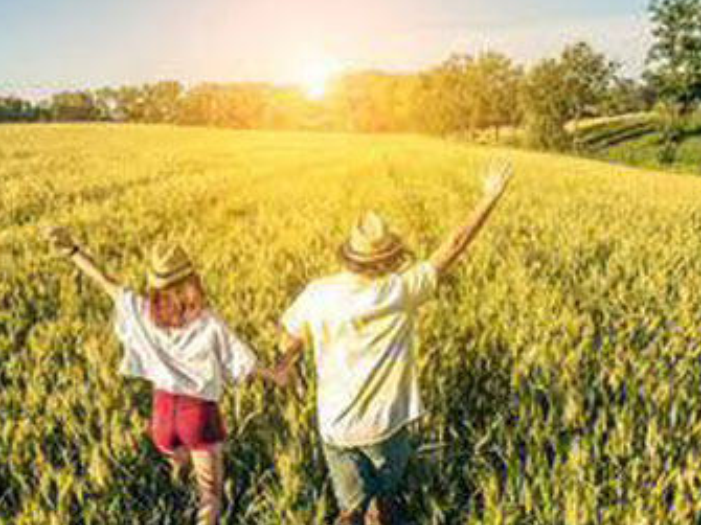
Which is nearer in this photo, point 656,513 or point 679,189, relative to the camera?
point 656,513

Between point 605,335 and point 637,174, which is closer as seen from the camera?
point 605,335

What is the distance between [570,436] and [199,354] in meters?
1.90

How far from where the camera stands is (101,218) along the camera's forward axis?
10.1m

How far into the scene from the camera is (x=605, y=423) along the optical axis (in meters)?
3.36

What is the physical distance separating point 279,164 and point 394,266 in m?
24.1

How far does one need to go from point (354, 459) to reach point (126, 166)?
68.3ft

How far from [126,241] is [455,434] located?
6346mm

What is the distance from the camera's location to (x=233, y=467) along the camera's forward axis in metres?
3.04

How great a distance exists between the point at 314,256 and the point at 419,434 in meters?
4.15

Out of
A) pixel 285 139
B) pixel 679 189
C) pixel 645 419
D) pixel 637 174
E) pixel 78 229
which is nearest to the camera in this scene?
pixel 645 419

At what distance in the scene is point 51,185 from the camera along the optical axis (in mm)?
15464

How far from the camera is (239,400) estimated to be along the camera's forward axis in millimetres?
3223

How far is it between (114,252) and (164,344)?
5.79 m

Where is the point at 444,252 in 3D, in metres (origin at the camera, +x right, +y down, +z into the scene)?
(0.37, -0.04, 2.72)

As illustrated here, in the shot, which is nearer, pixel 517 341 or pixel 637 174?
pixel 517 341

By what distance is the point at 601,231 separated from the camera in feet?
33.8

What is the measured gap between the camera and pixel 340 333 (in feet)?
8.55

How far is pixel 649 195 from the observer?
1851 cm

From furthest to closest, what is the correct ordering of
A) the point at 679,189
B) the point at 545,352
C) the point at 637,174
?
the point at 637,174, the point at 679,189, the point at 545,352

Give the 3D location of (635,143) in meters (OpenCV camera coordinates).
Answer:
(28.89, -11.99, 72.18)

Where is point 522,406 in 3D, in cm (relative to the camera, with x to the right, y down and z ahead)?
(85, 73, 334)

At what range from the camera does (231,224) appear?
9.87m
